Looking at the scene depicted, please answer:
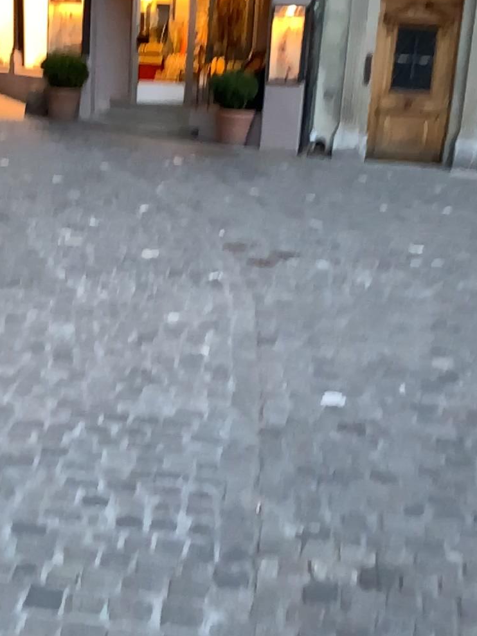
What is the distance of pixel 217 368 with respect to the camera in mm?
3987

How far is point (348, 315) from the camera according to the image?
4816 millimetres

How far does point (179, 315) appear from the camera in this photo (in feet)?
15.2

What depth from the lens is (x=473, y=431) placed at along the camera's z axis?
3532mm

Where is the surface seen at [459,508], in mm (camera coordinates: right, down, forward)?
(624, 538, 2931)

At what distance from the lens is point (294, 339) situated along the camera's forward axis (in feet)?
14.5

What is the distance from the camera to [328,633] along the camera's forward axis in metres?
2.26

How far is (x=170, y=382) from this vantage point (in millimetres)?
3784

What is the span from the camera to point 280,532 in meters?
2.72

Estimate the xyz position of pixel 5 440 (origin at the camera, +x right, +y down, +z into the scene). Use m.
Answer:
(-0.72, 0.38, 3.13)

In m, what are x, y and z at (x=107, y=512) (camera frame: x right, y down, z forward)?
(-0.35, 0.52, 2.73)

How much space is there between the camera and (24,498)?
9.05 ft
